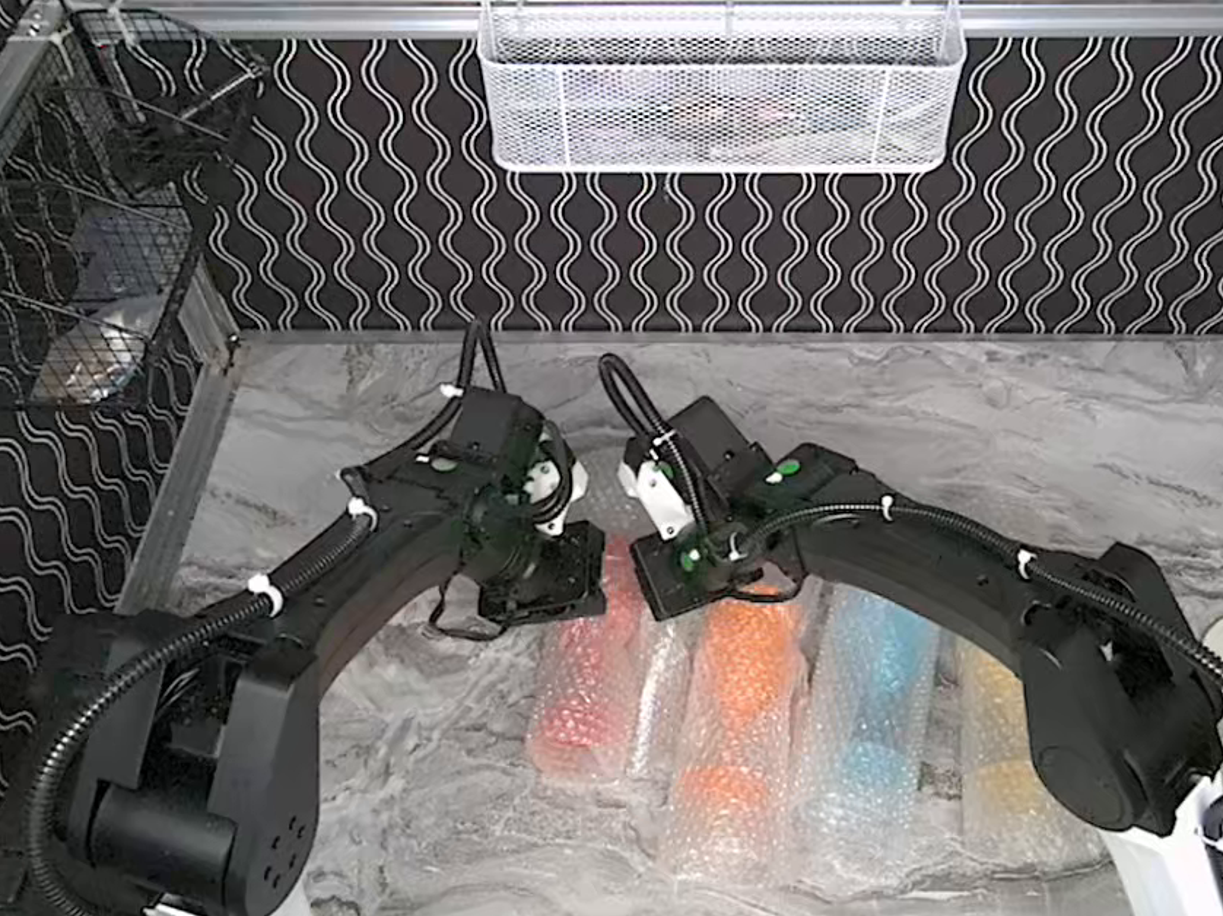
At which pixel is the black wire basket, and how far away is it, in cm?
(48, 253), 95.4 cm
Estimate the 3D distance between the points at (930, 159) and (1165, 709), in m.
0.527
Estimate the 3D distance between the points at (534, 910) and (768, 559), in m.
0.361
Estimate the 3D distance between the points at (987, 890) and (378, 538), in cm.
56.5
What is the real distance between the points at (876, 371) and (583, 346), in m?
0.331
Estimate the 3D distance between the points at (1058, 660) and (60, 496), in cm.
85.6
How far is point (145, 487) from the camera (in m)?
1.128
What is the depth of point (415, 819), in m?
0.894
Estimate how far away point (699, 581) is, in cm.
83.5
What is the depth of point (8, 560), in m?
0.893
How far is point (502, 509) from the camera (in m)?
0.721
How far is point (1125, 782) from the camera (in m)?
0.550
